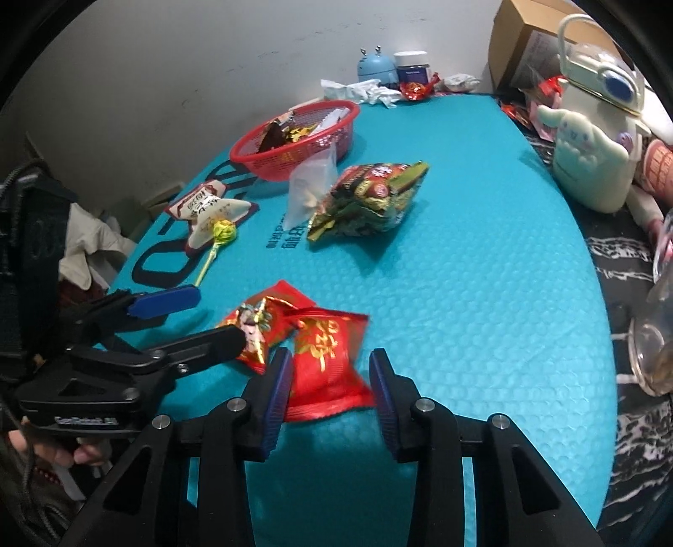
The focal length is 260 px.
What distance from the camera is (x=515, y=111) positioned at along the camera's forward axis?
0.864ft

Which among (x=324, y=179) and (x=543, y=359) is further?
(x=324, y=179)

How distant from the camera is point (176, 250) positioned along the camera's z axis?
0.305m

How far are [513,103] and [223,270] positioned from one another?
0.546 m

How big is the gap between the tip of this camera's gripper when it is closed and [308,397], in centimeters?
2.4

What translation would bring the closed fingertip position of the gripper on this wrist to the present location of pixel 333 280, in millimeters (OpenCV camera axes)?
(0, -41, 60)

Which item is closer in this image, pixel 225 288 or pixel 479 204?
pixel 479 204

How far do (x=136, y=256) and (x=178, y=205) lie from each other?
0.587 feet

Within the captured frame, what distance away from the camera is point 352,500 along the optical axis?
100 millimetres

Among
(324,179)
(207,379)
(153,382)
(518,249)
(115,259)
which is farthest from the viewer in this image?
(115,259)

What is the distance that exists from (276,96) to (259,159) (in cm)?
45.3

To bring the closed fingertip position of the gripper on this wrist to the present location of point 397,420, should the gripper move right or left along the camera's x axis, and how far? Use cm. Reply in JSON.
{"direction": "right", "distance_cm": 2.0}

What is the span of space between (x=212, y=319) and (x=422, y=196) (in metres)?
0.214

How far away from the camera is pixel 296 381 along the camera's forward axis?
0.117 m

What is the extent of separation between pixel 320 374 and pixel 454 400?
7.2 cm

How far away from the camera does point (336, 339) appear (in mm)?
127

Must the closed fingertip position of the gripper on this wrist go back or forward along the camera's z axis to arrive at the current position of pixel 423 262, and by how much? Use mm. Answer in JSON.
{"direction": "forward", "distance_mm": 42}

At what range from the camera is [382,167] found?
16.7 cm

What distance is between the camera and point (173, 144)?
2.256 feet

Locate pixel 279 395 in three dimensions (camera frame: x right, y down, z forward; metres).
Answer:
(-0.019, 0.040, 0.088)

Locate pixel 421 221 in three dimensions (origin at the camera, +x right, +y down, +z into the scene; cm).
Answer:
(7.2, -5.3, 19.4)

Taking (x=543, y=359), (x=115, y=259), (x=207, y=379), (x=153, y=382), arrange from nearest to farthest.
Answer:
1. (x=153, y=382)
2. (x=543, y=359)
3. (x=207, y=379)
4. (x=115, y=259)

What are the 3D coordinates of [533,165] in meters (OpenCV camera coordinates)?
(0.206, -0.124, 0.182)

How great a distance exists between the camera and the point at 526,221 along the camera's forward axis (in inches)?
6.10

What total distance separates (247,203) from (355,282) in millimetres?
169

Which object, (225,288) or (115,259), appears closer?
(225,288)

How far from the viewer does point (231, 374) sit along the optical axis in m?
0.169
